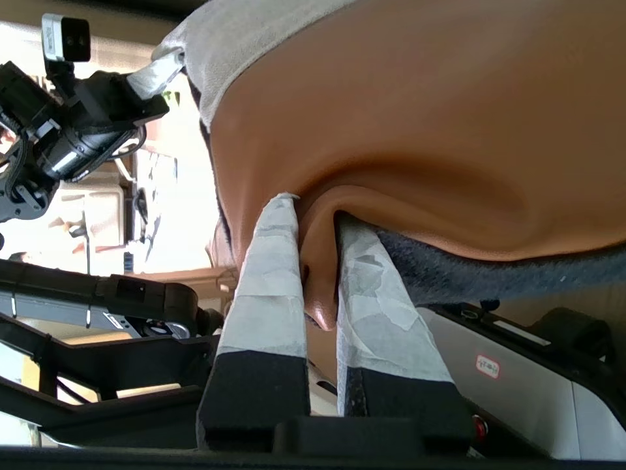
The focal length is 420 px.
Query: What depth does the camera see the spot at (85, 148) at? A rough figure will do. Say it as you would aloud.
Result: four hundred fifty-eight millimetres
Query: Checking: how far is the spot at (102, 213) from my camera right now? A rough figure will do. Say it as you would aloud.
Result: four thousand three hundred eighteen millimetres
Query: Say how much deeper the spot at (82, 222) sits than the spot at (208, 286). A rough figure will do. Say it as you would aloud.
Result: two thousand four hundred ninety-one millimetres
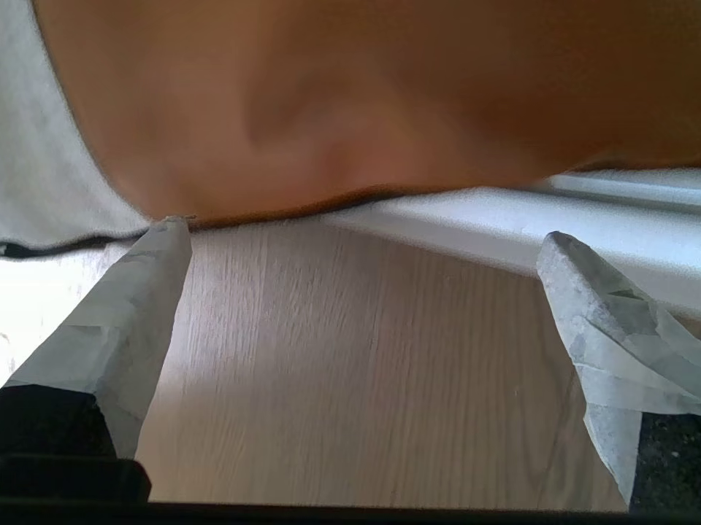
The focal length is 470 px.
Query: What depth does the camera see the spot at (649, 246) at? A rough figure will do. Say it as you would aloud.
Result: one hundred fifty-eight millimetres
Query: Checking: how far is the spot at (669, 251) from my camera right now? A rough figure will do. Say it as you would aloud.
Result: one hundred fifty-four millimetres
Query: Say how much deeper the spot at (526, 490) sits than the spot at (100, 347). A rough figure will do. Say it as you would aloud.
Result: one hundred seventy-five millimetres
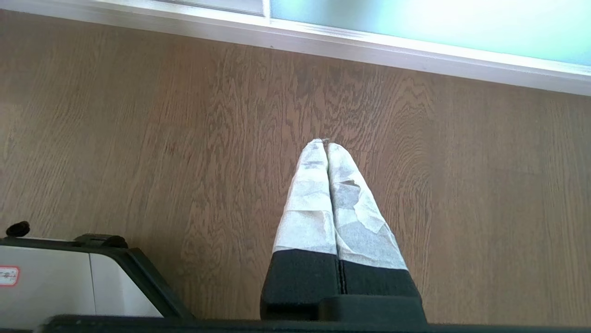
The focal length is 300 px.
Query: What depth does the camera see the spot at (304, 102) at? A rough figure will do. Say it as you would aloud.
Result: six hundred sixty-eight millimetres
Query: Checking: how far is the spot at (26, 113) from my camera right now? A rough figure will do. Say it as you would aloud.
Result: six hundred thirty-three millimetres
